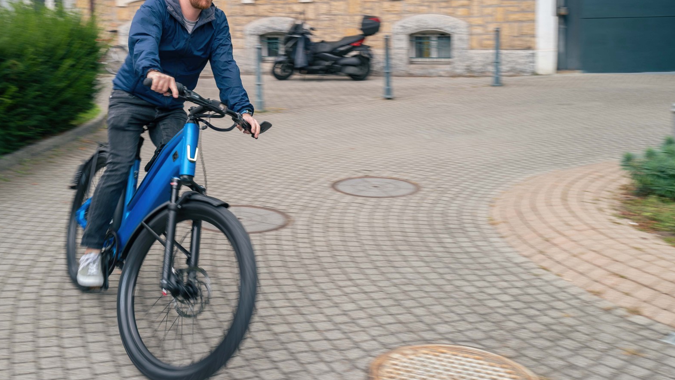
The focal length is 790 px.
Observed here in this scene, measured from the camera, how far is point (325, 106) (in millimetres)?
13415

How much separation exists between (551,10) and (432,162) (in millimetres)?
9927

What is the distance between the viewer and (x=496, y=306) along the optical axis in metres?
4.63

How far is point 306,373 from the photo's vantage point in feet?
12.2

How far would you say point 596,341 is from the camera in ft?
13.6

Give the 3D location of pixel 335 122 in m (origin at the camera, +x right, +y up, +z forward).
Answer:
(-0.03, 0.98, 11.54)

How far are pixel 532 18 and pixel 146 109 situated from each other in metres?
14.4

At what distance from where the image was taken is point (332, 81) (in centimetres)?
1743

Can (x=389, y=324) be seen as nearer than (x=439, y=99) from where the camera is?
Yes

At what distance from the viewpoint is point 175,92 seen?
11.6ft

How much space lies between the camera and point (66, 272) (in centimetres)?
508

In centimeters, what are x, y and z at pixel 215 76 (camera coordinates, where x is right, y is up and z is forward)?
(-66, 61, 426)

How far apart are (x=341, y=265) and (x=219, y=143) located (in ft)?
16.1

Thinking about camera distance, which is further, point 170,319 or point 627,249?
point 627,249

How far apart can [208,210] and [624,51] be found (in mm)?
16480

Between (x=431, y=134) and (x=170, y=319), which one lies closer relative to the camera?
(x=170, y=319)

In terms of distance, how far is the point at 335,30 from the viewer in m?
18.9

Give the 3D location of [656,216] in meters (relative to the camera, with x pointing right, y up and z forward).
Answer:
(2.45, -0.20, 6.06)

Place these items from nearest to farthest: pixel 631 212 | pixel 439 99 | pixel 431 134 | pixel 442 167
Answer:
1. pixel 631 212
2. pixel 442 167
3. pixel 431 134
4. pixel 439 99

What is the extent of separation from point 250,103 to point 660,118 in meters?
8.93

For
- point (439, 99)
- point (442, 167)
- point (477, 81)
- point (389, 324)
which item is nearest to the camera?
point (389, 324)

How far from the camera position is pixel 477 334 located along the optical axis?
4.23 meters

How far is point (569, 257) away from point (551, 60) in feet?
42.5
